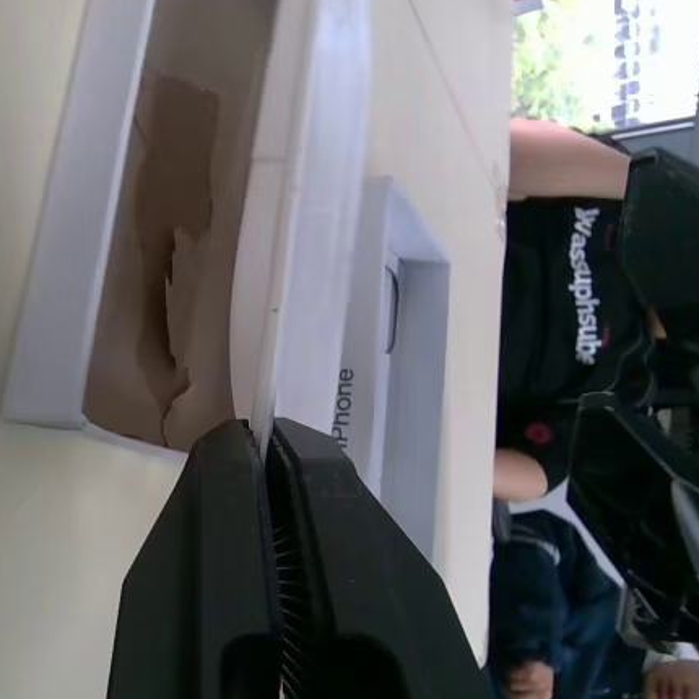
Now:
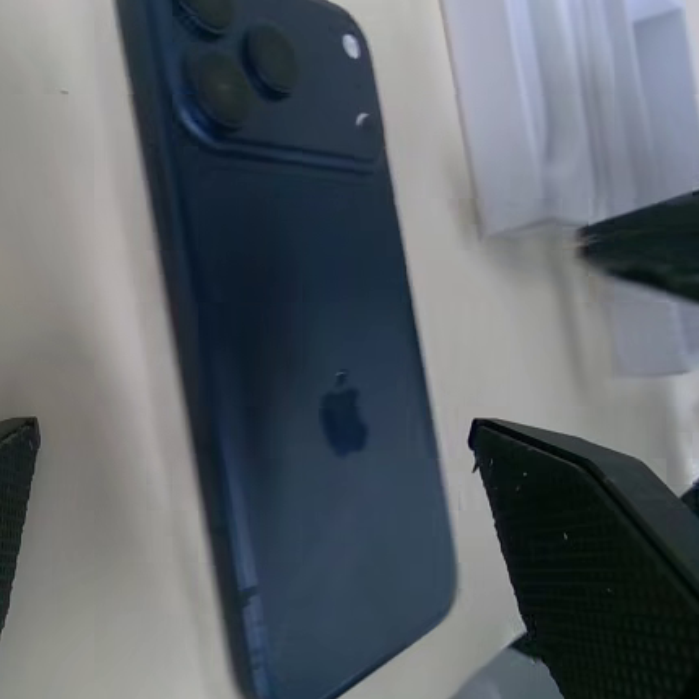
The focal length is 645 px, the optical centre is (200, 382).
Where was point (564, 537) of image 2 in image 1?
on the gripper
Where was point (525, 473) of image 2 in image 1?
on the gripper
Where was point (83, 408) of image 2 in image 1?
out of view
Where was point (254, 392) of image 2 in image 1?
out of view
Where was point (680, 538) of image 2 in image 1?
on the gripper
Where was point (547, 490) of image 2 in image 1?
on the gripper
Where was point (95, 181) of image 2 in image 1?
out of view
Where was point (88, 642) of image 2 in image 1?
out of view
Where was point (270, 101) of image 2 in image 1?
out of view
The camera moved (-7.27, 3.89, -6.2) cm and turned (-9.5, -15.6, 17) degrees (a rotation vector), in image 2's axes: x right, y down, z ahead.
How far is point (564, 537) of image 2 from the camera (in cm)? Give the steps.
Match in image 1: it moves with the camera, so can't triangulate
Estimated depth ≈ 7.6 cm
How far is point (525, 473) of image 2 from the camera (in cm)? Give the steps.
Match in image 1: it moves with the camera, so can't triangulate
Estimated depth ≈ 8.6 cm
